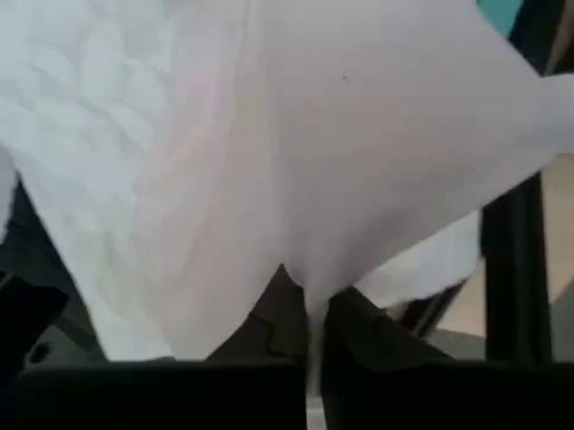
Prompt: In this photo, does the point at column 5, row 98 lie less than 7 centimetres from the point the shot was taken from?
Response: Nope

Prompt: In terms of distance to the camera, which is greater: the point at column 63, row 87 or the point at column 518, row 282?
Response: The point at column 518, row 282

Prompt: Compared with the point at column 171, row 115, is the point at column 25, row 270 farther from the camera?
Response: Yep

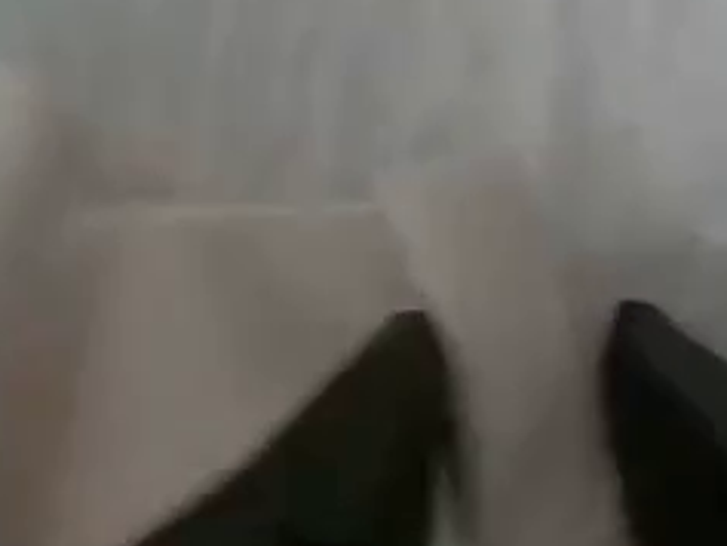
Prompt: In this photo, does the point at column 93, row 121 lie less than 10 centimetres from the point the shot was taken from?
Response: Nope

Prompt: In terms of distance to the camera, which is greater: the point at column 608, row 544 or the point at column 394, row 366?
Response: The point at column 608, row 544

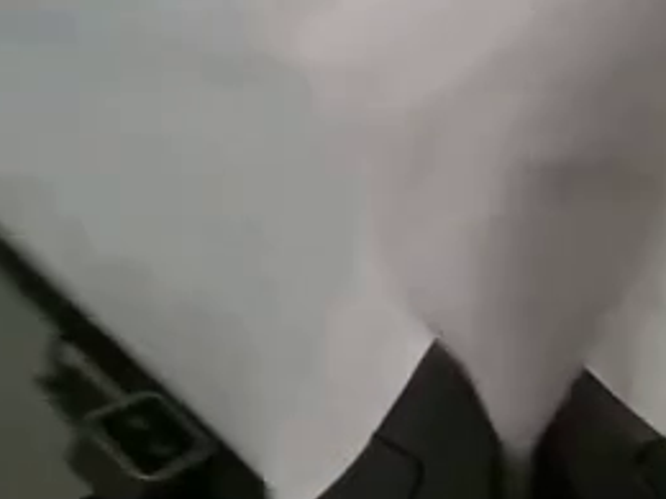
Prompt: In this photo, does the point at column 242, row 154 lie less than 20 centimetres from the point the shot was taken from?
Response: Nope

Prompt: In terms of distance to the camera, which is greater: the point at column 487, row 428 or the point at column 131, row 78?
Response: The point at column 131, row 78

